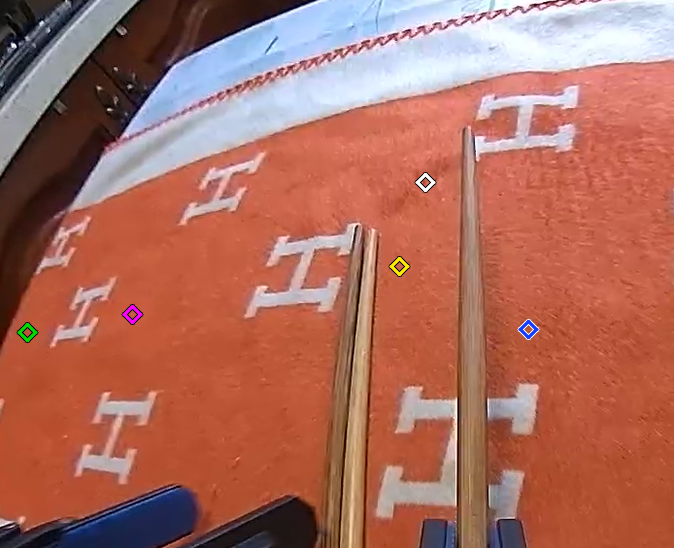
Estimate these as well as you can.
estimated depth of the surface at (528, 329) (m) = 0.185
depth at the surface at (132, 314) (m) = 0.317
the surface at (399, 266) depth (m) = 0.231
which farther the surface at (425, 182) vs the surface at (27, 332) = surface at (27, 332)
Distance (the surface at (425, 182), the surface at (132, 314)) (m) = 0.173
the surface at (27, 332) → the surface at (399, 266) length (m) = 0.298
